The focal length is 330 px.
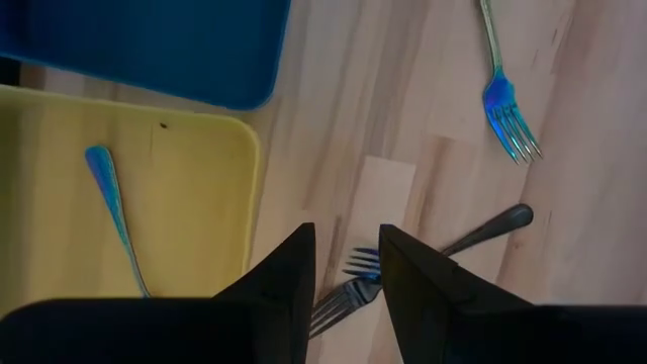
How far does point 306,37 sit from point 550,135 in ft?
0.679

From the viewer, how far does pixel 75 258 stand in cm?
24.4

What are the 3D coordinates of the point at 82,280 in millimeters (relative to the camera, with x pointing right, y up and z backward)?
(-186, -73, -247)

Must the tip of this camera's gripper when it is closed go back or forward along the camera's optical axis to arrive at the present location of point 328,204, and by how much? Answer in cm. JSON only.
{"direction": "forward", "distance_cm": 14.4}

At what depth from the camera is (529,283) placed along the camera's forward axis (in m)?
0.279

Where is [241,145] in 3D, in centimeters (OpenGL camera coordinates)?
(-6.3, 3.0, -24.2)

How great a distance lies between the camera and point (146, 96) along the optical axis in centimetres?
23.2

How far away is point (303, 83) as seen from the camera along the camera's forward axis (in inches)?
9.42

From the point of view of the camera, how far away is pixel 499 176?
0.860ft

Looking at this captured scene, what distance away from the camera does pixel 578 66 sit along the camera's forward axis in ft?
0.833

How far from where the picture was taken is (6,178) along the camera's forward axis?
0.229 metres

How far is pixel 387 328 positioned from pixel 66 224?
263mm

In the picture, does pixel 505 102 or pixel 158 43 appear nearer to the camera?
pixel 158 43

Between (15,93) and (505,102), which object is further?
(505,102)

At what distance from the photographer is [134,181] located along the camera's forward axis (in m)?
0.239

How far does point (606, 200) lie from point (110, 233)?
1.310 feet

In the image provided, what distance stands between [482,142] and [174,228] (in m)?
0.248

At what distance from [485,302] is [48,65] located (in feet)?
0.889

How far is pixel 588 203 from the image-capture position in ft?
0.892

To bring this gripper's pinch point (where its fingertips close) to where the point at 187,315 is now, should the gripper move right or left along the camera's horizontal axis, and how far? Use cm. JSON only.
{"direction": "left", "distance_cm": 2.5}

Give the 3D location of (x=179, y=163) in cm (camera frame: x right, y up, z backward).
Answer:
(-10.8, 1.6, -24.0)

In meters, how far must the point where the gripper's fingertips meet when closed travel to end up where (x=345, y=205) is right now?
0.146

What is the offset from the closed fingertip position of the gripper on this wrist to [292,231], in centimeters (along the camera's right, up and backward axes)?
(-3.6, -1.7, -14.5)

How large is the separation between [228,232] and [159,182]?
0.063m
